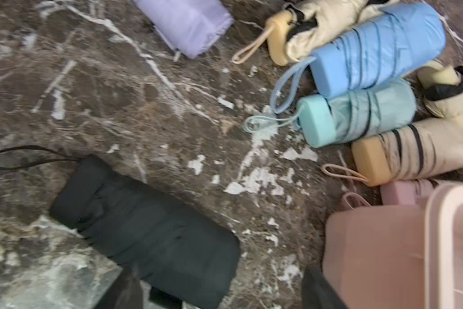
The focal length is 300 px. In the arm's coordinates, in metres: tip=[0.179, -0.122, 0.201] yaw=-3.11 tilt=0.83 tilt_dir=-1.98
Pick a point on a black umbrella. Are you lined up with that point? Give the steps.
Black umbrella: at (148, 229)
Going straight down, the gripper lands at: (134, 230)
Gap right in the picture ≈ 0.011 m
Gap up in the picture ≈ 0.001 m
Picture right, in the arm's axes = (cos(yaw), sin(yaw)) = (cos(-3.11), sin(-3.11)) = (-1.000, -0.032)
Picture up, in the arm's axes = (-sin(yaw), cos(yaw)) = (0.032, -1.000)
Move = gap right * picture right + gap up * picture up = 0.011 * (-1.000, -0.032) + 0.001 * (0.032, -1.000) = (-0.011, -0.001) m
New position = tip + move = (0.179, -0.122) + (-0.011, -0.001) = (0.168, -0.123) m
Length of the move = sqrt((-0.011)^2 + (-0.001)^2) = 0.011 m
Lined up (within 0.02 m)? 0.011 < 0.02, so yes
